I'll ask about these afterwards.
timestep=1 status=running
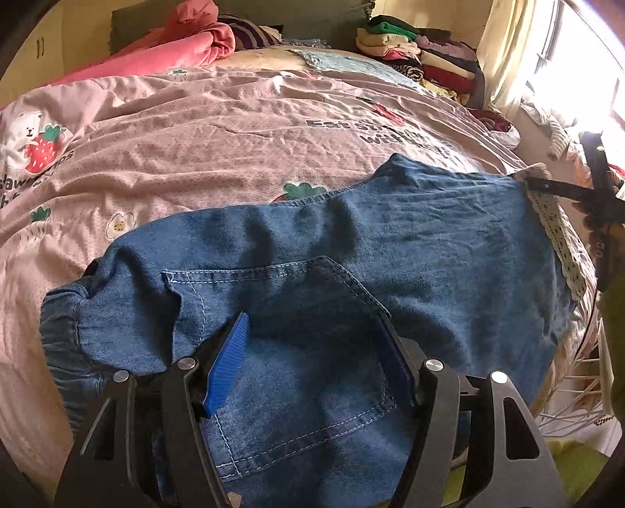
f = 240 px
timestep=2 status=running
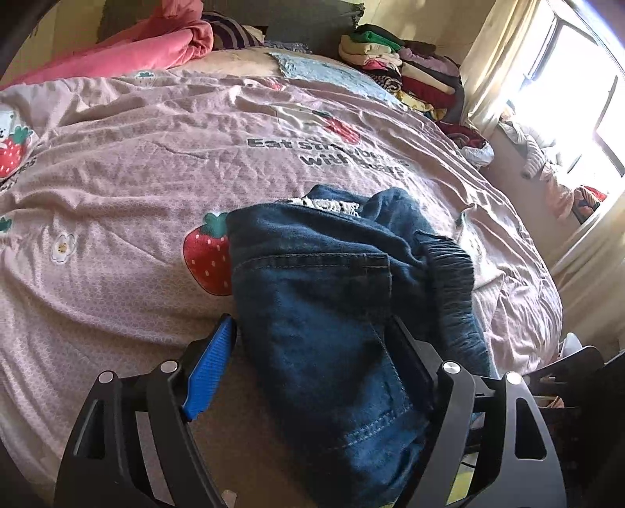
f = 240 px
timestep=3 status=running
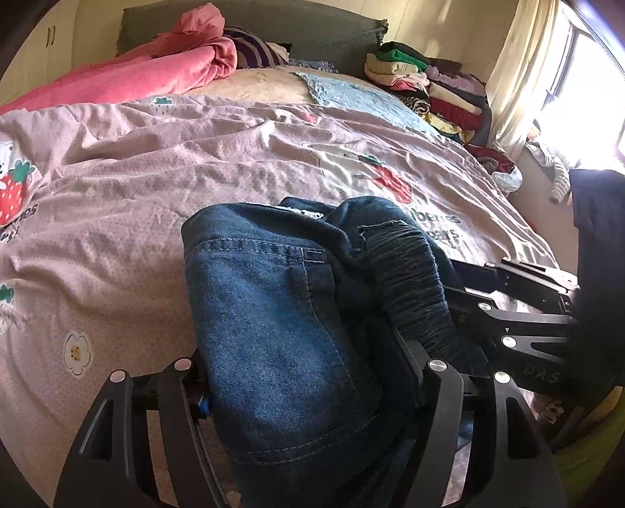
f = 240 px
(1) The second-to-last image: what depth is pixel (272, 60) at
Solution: about 760mm
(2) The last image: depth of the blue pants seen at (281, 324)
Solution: about 99mm
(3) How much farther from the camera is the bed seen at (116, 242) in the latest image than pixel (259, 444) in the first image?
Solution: 73mm
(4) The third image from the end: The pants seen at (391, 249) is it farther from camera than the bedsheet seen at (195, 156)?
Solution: no
